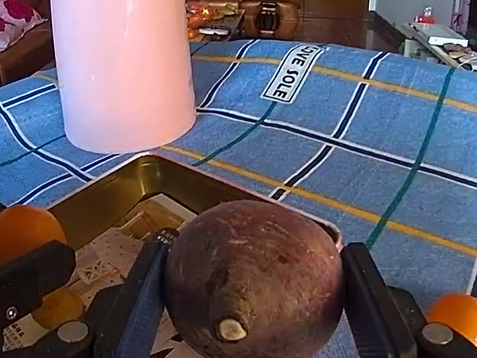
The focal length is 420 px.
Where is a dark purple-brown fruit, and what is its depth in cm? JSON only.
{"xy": [252, 275], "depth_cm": 9.2}
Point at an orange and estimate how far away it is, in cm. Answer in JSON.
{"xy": [466, 315], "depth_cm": 17.0}
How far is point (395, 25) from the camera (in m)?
3.589
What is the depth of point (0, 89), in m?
0.420
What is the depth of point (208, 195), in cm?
26.3
